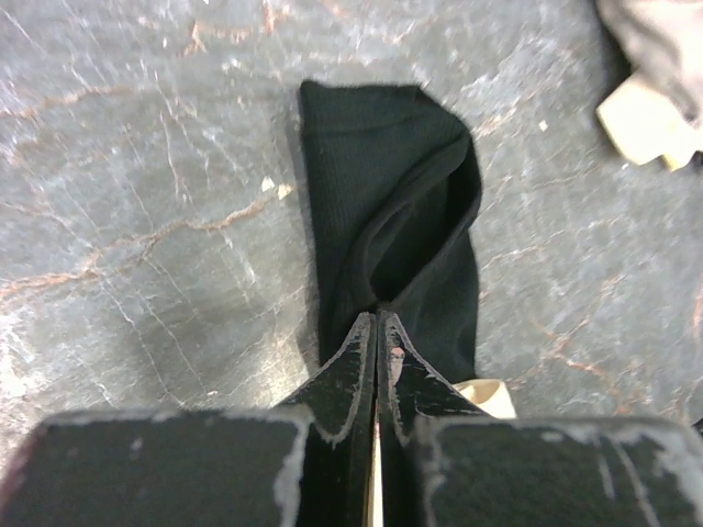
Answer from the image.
Q: Could you tell me how far apart the point at [627, 42] and the point at [547, 286] really are?
A: 0.157 m
Q: Tell me the distance between the camera and the point at [14, 368].
A: 0.153 m
Q: For this image, is the point at [547, 286] less than 0.2 m away from the camera?
A: nope
Q: What depth would a depth sensor at the camera report for the point at [454, 448]?
A: 0.031 m
Q: Estimate the camera's range to the point at [344, 118].
A: 0.201 m
Q: The point at [149, 491] — depth?
A: 0.031 m
Q: What's the distance between the point at [454, 448] and the point at [344, 118]?
A: 0.185 m
